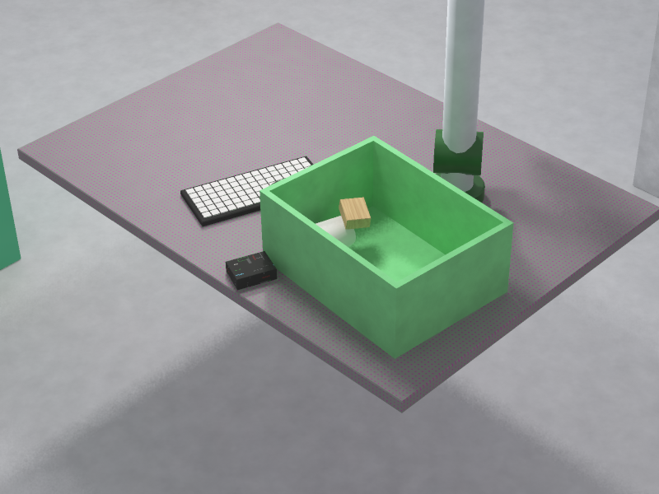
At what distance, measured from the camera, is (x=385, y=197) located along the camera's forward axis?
2.909 m

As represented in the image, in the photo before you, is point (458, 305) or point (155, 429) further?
point (155, 429)

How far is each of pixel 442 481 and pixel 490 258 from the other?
852 mm

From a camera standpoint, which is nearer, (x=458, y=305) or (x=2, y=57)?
(x=458, y=305)

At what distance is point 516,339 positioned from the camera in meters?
3.690

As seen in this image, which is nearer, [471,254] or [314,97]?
[471,254]

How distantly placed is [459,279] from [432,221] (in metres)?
0.245

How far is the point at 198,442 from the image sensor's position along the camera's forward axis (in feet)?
11.168

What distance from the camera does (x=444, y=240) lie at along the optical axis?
2.806m

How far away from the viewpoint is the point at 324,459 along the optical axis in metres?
3.353

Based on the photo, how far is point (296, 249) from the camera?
8.872 ft

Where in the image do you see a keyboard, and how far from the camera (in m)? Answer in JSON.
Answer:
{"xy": [237, 192], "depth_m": 2.981}

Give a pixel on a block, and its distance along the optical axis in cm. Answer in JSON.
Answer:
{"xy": [354, 213], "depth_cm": 277.1}

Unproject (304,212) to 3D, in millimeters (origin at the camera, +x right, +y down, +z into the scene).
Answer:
(-51, -70, 2822)

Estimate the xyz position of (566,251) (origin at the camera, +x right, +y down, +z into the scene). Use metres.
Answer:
(0.484, 0.009, 2.832)

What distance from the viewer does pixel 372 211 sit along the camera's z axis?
2.945m

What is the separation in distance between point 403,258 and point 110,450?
101.0cm

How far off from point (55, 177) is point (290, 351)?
0.883 metres

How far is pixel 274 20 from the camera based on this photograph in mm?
5100
